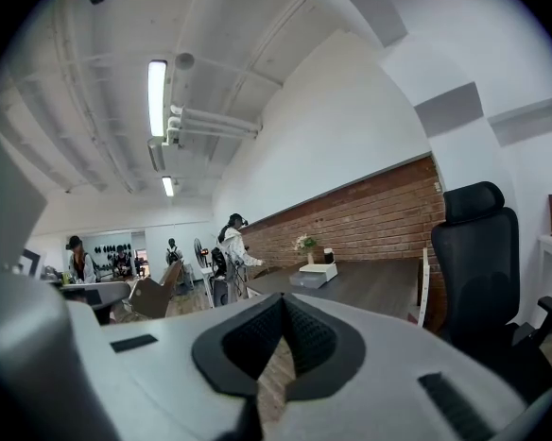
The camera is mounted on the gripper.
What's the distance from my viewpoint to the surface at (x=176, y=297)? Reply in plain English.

Around 3.05 metres.

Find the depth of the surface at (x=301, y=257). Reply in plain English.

Looks like 1.74 metres.

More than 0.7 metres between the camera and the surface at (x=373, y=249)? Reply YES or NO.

YES

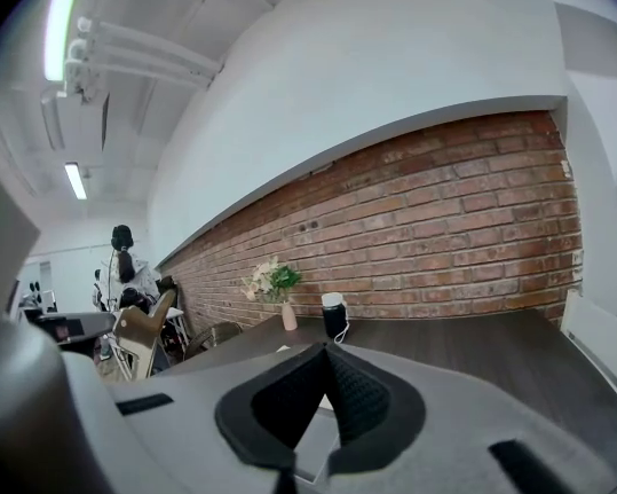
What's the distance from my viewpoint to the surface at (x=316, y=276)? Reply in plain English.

Around 0.80 metres.

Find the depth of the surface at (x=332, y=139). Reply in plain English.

Looks like 0.55 metres.

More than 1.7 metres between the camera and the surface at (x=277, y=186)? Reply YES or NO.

NO

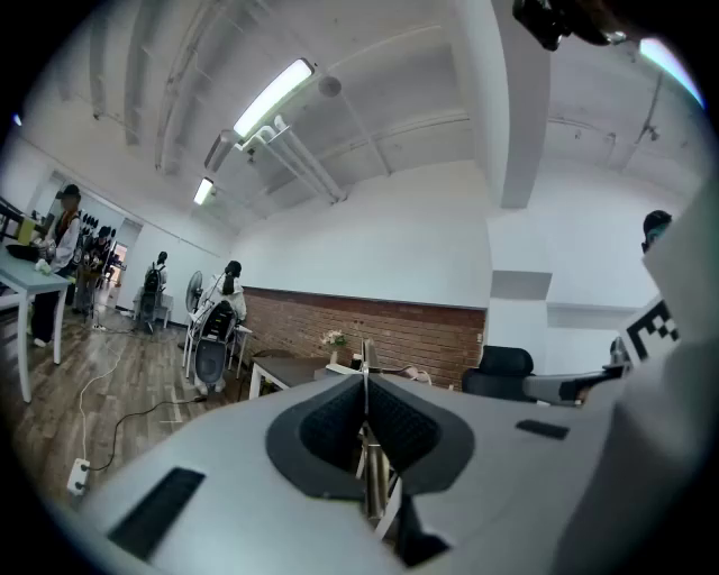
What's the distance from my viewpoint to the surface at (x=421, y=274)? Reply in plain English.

Around 1.34 metres.

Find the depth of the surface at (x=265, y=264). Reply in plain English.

Looks like 2.75 metres.

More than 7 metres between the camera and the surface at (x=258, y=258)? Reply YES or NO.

NO

